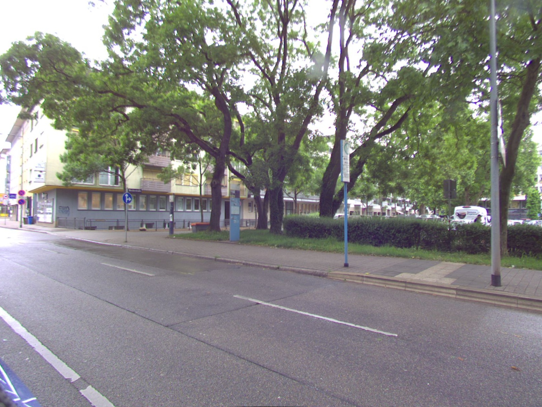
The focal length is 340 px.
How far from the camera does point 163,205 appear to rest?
41172 mm

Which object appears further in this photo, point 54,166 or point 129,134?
point 54,166

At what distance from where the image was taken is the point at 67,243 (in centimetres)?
1782

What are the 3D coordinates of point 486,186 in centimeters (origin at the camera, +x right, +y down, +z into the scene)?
(3116, -237, 4888)

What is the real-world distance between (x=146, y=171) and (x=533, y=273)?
122 ft

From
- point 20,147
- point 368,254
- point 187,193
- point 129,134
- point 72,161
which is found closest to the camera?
point 368,254

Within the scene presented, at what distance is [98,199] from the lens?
115ft

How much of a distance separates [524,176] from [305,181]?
36.2m

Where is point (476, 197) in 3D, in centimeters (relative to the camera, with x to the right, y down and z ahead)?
(3527, -108, 5820)

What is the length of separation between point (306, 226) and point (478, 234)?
728cm

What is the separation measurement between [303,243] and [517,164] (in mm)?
45808

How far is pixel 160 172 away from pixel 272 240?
2816 centimetres

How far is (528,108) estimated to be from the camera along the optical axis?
10.8 metres

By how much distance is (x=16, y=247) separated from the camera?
15.2 metres

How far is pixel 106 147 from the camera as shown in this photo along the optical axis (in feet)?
86.1

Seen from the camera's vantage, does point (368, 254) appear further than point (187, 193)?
No

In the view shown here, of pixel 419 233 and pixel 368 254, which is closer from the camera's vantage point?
pixel 368 254

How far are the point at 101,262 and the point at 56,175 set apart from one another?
21.5 meters

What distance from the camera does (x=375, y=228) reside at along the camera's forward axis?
566 inches

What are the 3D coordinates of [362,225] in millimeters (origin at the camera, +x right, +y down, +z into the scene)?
(3985, 935, 14759)

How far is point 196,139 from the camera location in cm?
1990

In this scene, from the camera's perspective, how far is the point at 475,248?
1217 centimetres

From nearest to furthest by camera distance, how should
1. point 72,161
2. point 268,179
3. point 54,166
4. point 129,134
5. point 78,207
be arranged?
point 268,179 < point 129,134 < point 72,161 < point 54,166 < point 78,207
